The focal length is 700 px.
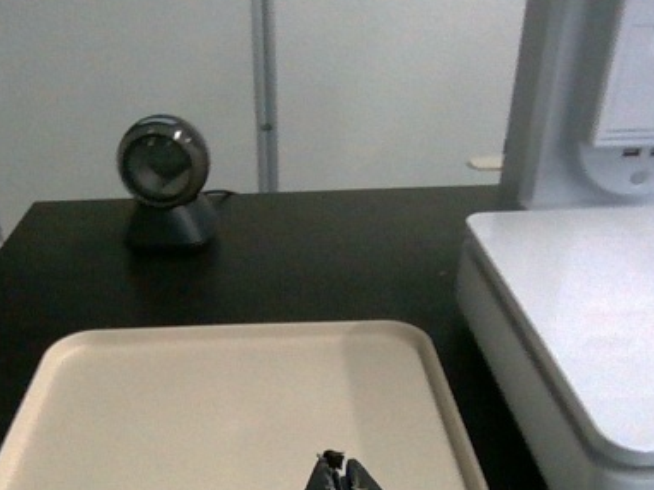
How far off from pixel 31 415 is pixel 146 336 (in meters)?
0.120

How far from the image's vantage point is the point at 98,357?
53.8 centimetres

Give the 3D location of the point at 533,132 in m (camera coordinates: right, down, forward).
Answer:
(0.186, -0.100, 0.650)

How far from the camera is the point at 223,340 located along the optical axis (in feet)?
1.841

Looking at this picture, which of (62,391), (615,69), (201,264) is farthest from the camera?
(201,264)

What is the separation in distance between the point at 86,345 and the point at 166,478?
17.5 centimetres

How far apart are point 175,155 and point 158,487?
0.363 m

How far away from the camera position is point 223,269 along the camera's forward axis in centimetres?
67.7

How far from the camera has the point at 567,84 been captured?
0.619 meters

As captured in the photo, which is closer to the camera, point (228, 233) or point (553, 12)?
point (553, 12)

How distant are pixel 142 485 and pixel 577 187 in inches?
18.35

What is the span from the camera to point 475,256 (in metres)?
0.536

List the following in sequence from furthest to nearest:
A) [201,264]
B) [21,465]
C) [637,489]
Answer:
[201,264]
[21,465]
[637,489]

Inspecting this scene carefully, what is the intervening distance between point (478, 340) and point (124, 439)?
0.269 meters

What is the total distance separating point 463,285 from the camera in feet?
1.848

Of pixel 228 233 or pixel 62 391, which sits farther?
pixel 228 233

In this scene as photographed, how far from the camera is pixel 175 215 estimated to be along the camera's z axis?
705mm

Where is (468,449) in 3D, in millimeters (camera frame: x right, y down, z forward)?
(88, 128, 425)

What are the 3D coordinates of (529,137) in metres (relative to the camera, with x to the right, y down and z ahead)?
(0.184, -0.096, 0.657)

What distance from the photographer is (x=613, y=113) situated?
0.590 meters

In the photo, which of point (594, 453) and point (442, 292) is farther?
point (442, 292)

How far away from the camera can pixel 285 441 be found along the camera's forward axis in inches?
17.78

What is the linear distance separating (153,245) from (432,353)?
32.3cm
